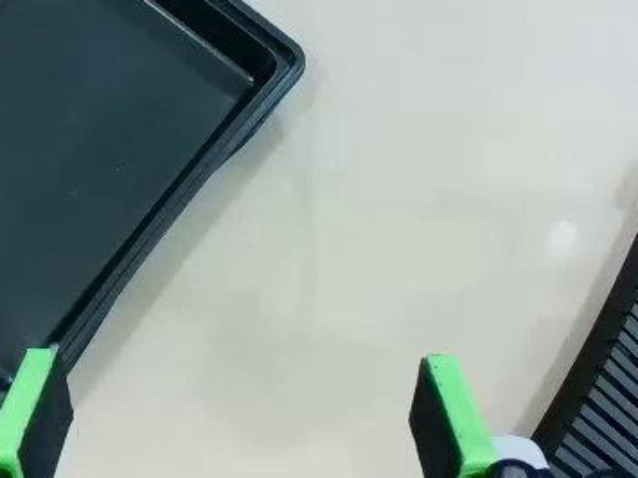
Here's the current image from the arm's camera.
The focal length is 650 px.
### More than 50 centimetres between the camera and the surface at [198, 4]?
No

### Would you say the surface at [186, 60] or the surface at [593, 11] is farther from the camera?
The surface at [593, 11] lies farther out.

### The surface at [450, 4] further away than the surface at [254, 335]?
Yes

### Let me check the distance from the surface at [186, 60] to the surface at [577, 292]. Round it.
Just about 22 centimetres.

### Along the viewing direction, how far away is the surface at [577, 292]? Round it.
Depth: 31 centimetres.

